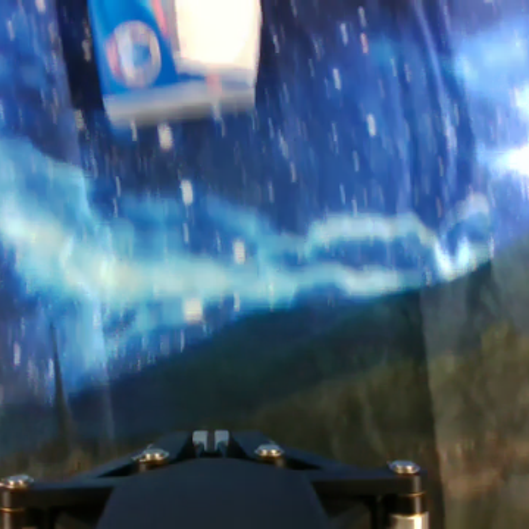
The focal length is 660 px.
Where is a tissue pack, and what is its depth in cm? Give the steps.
Position in the image: (175, 46)
Edge pixels: (97, 63), (257, 63)
Apparent span = 257 - 97 = 160 px
Physical span: about 9.6 cm
Depth = focal length * physical span / apparent span = 660 * 9.6 / 160 = 39.6 cm
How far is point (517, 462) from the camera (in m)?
0.451
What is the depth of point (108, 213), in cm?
44.3
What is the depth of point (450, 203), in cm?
44.6
